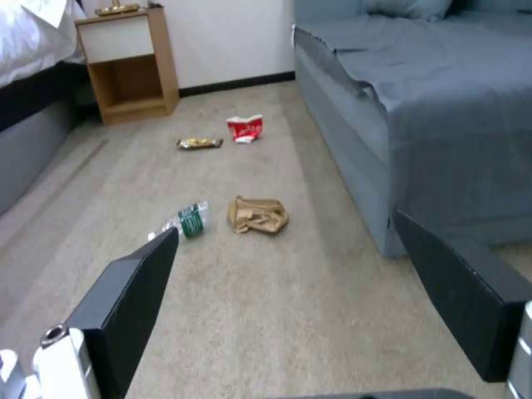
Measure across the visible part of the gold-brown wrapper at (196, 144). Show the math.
Real size ≈ 20.9 cm
Edges: (177, 144), (221, 144)
Size in pixels = 221 - 177 = 44 px
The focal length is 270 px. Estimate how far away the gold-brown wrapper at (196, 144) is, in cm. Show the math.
Distance = focal length · real size / size in pixels = 270 · 20.9 / 44 = 128.2 cm
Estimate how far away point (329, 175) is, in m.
0.94
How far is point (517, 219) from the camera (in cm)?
51.3
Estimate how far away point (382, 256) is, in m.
0.64
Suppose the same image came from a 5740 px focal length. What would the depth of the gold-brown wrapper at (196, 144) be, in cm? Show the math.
Distance = focal length · real size / size in pixels = 5740 · 20.9 / 44 = 2726.5 cm
